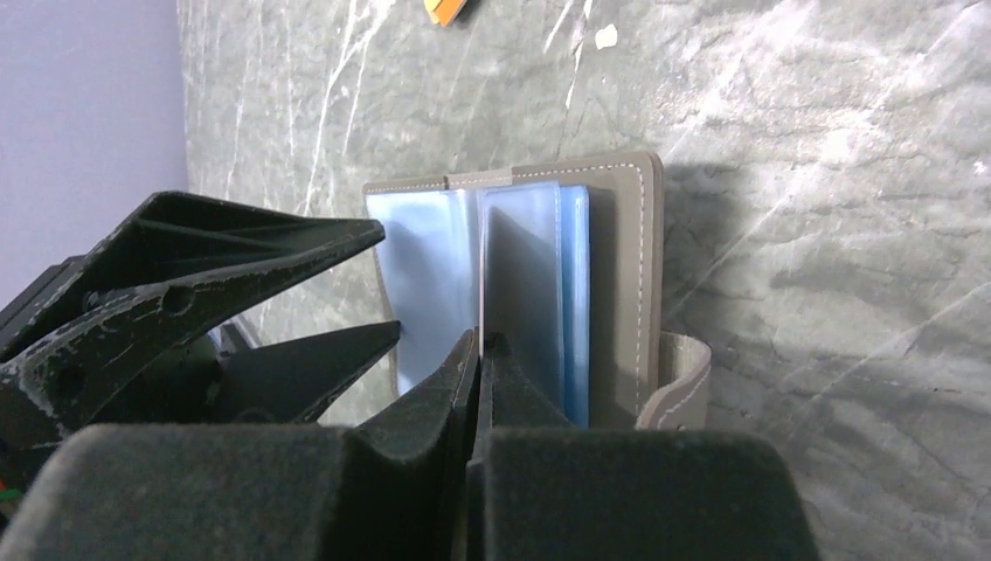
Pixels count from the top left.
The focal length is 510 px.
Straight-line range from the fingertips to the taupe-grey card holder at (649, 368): 2.0 inches.
